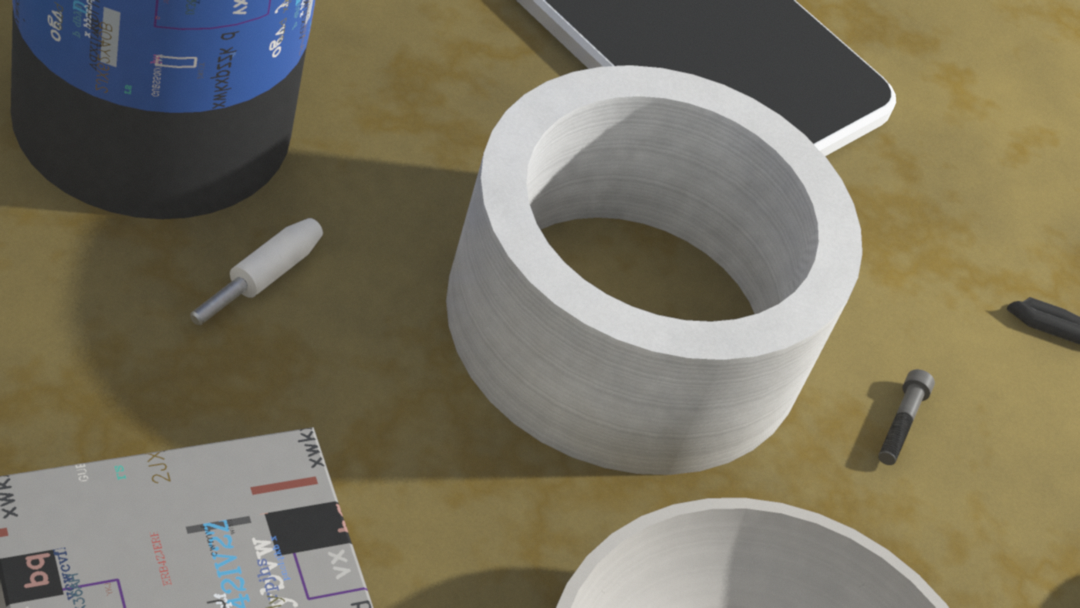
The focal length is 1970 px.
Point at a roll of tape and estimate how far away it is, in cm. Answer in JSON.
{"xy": [685, 187], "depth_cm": 54.3}
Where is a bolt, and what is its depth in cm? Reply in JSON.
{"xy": [906, 413], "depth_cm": 52.4}
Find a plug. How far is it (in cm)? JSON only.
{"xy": [263, 266], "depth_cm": 50.5}
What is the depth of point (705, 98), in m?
0.524
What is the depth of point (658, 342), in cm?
46.5
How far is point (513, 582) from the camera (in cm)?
47.1
